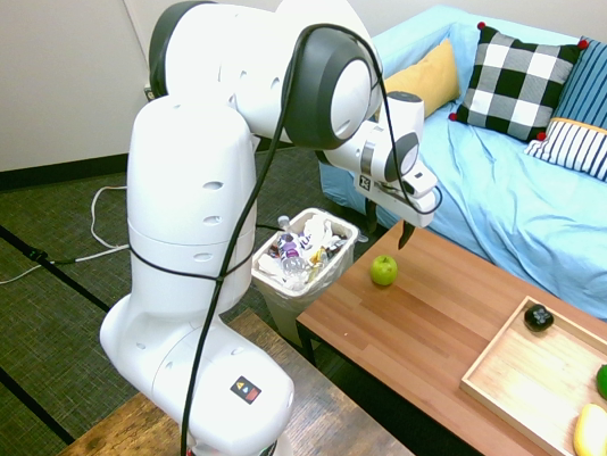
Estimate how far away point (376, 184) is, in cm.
98.2
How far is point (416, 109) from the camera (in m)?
0.820
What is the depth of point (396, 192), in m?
0.949
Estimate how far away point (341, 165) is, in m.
0.831
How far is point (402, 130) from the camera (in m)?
0.803
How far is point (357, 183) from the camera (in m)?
1.024
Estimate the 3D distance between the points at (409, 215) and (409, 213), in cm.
0.6
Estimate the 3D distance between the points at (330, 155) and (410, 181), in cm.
17.6
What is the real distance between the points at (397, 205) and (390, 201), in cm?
2.0
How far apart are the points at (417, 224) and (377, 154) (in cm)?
21.6
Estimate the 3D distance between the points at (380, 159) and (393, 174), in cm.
3.9
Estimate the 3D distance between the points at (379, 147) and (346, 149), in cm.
6.3
